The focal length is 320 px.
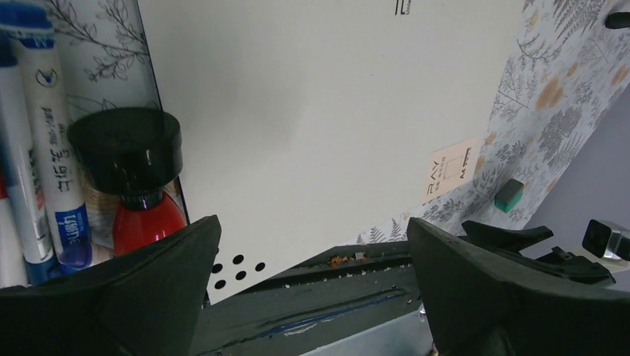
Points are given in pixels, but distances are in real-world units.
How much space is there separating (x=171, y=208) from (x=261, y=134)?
62 millimetres

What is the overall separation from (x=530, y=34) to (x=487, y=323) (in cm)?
35.2

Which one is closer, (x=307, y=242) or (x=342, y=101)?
(x=342, y=101)

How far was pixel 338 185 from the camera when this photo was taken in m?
0.24

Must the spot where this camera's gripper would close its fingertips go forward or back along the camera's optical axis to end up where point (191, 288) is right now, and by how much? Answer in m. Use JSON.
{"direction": "back", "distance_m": 0.036}

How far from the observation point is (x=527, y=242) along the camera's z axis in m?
0.45

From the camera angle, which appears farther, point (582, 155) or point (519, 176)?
point (582, 155)

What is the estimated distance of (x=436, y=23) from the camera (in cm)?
22.8

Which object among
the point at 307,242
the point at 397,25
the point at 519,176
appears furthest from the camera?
the point at 519,176

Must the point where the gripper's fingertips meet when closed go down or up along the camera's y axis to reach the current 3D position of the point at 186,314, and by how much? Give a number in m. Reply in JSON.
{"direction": "down", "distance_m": 0.027}

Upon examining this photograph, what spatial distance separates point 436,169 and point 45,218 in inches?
11.61

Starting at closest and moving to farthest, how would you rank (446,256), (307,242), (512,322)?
(512,322) < (446,256) < (307,242)

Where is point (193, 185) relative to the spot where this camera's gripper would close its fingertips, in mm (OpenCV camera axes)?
(-64, -16, 23)

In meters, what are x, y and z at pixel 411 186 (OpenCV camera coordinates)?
(0.090, 0.005, 0.300)

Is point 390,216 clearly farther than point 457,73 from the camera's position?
Yes

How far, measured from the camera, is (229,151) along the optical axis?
0.18 meters

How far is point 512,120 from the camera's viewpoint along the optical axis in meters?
0.40

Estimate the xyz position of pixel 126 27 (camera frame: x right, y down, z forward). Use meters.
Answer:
(-0.077, -0.063, 0.128)

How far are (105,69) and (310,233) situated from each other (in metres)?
0.17

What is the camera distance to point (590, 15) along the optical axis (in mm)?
378

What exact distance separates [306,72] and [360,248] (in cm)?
24.9

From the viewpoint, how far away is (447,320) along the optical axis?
0.334 feet

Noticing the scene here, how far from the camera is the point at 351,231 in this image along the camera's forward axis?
27.6 cm

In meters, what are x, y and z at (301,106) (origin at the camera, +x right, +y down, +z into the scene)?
(-0.009, -0.045, 0.190)

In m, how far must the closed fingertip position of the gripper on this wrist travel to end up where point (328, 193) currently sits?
0.09

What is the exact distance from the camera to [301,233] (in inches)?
9.48

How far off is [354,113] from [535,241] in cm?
38.6
